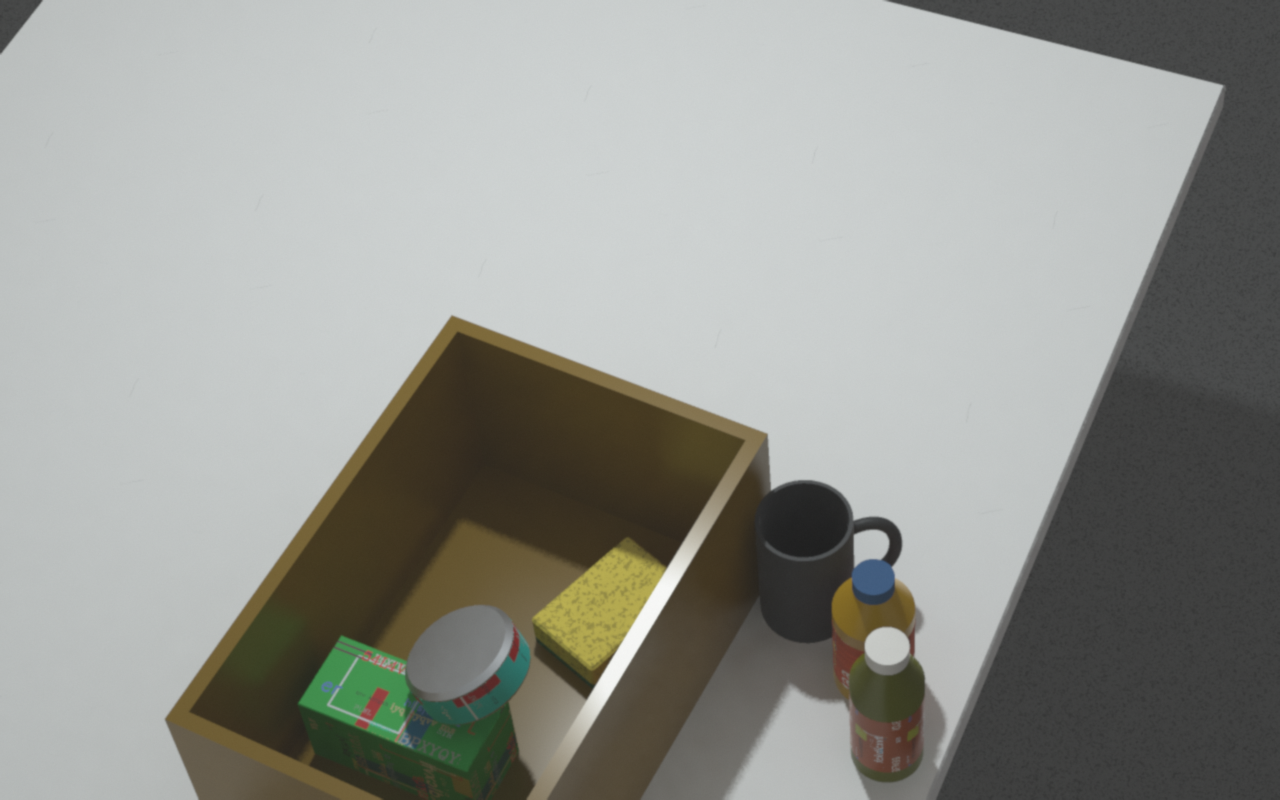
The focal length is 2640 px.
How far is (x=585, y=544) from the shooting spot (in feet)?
6.627

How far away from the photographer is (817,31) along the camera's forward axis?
92.06 inches

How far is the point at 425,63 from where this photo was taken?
92.51 inches

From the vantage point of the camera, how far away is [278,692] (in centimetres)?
187.5

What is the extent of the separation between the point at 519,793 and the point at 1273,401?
4.104 ft

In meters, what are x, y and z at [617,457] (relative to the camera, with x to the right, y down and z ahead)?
(-0.017, 0.043, 1.965)

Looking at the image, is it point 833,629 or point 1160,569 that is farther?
point 1160,569

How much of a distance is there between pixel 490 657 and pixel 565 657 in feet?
0.466

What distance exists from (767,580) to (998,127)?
0.541m

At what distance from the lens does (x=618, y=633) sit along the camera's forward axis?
193.3 cm

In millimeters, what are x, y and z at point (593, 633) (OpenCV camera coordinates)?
(-34, 171, 1935)

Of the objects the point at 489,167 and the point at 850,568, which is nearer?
the point at 850,568

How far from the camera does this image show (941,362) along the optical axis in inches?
82.87

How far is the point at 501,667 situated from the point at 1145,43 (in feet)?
5.434

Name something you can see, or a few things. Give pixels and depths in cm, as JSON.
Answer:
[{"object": "mug", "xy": [804, 534], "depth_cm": 196.2}, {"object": "box", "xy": [398, 732], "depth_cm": 184.8}]

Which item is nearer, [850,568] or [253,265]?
[850,568]

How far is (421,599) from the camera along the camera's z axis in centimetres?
200.0

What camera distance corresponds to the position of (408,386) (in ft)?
6.275
